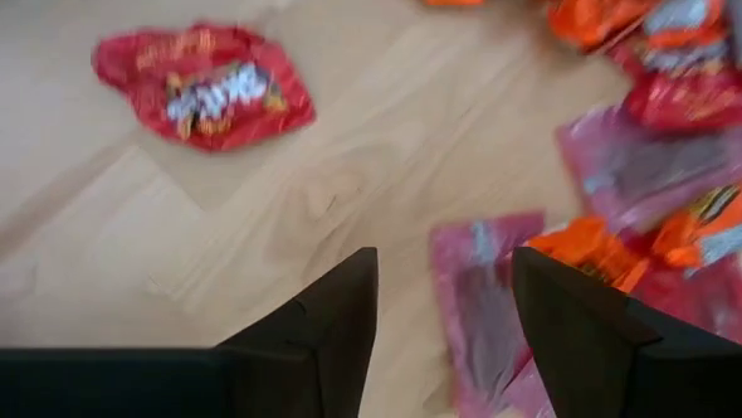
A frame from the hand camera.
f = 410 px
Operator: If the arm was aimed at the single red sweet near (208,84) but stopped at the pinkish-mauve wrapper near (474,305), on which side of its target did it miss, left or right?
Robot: right
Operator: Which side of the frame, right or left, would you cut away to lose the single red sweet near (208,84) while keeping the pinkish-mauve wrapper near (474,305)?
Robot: left
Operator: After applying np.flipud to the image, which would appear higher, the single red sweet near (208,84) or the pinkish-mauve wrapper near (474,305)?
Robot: the pinkish-mauve wrapper
